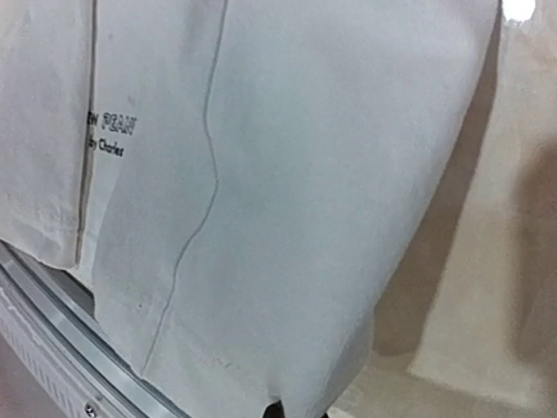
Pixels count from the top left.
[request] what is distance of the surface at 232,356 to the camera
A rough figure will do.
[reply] around 6 in
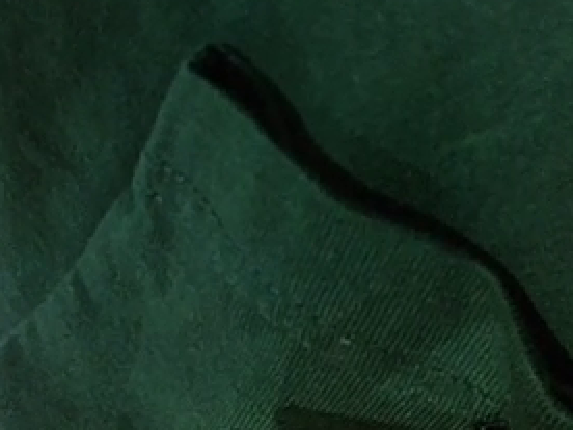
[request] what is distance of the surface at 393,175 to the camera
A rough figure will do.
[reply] around 4 in
